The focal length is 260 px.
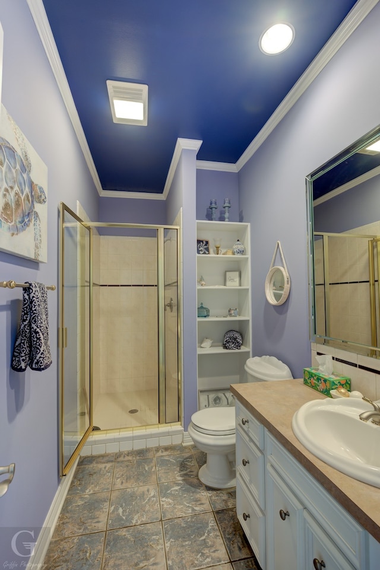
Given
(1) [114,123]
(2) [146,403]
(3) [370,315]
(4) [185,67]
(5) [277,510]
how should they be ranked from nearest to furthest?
1. (5) [277,510]
2. (3) [370,315]
3. (4) [185,67]
4. (1) [114,123]
5. (2) [146,403]

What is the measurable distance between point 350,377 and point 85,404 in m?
1.97

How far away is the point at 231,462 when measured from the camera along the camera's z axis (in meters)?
1.92

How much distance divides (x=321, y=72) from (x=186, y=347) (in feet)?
7.05

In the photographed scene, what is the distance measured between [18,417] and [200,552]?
3.70 ft

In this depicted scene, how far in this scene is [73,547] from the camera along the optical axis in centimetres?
135

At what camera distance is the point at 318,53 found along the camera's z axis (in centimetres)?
155

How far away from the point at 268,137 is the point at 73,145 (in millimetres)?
1589

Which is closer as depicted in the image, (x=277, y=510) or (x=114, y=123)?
(x=277, y=510)

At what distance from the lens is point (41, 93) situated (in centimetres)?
137

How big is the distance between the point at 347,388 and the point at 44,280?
1.67 meters

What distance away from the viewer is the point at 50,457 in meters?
1.49

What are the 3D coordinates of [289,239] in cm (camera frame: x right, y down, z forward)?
(73, -33, 193)

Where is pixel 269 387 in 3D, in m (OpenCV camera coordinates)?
(0.44, 0.56, 1.44)

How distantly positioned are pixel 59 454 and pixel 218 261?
81.7 inches

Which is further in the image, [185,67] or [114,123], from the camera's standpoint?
[114,123]

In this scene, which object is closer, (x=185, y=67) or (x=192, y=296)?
(x=185, y=67)

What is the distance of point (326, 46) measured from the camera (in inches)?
58.2

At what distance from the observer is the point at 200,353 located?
8.52 ft

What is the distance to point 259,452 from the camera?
1170 millimetres

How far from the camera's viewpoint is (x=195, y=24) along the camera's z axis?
4.64 feet

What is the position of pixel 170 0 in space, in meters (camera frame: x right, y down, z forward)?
(-0.09, -1.40, 1.30)

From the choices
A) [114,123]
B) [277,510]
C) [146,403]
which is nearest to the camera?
[277,510]
